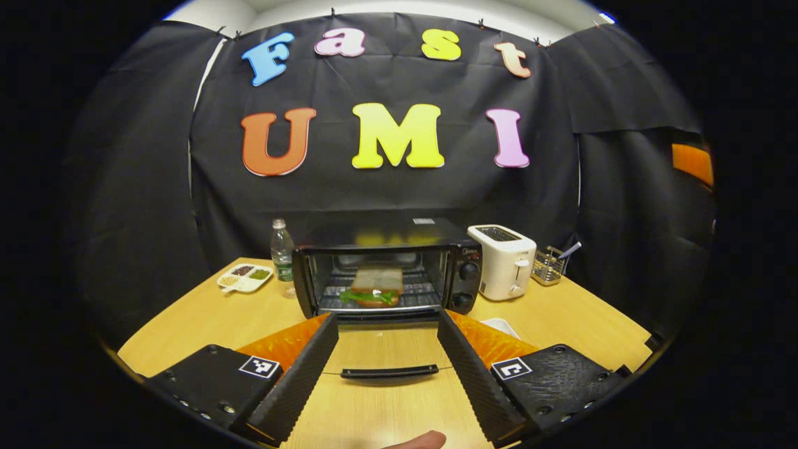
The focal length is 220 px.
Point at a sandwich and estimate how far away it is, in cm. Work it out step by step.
Position in the image: (376, 289)
Edge pixels: (350, 286), (402, 286)
Span in pixels = 402 - 350 = 52 px
Physical span ≈ 9.9 cm
Distance from the camera = focal length × physical span / span in pixels = 220 × 9.9 / 52 = 41.9 cm
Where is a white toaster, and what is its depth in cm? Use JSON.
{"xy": [508, 248], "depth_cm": 41.1}
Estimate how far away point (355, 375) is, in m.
0.24
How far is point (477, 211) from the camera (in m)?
0.79
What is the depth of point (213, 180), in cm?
67.5
